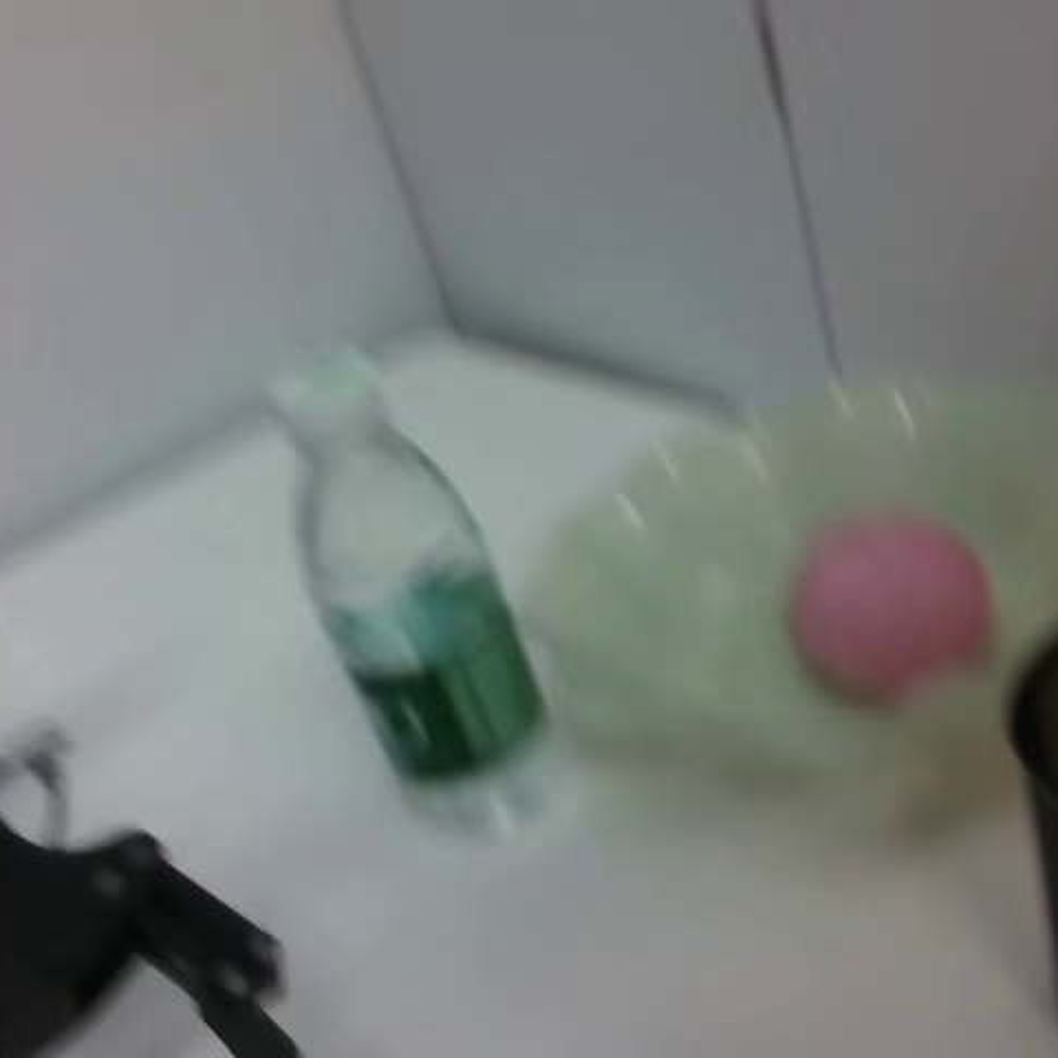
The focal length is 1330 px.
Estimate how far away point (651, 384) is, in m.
0.737
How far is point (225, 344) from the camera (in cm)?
87.8
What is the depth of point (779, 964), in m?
0.375
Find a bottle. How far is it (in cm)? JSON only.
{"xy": [417, 640], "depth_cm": 42.6}
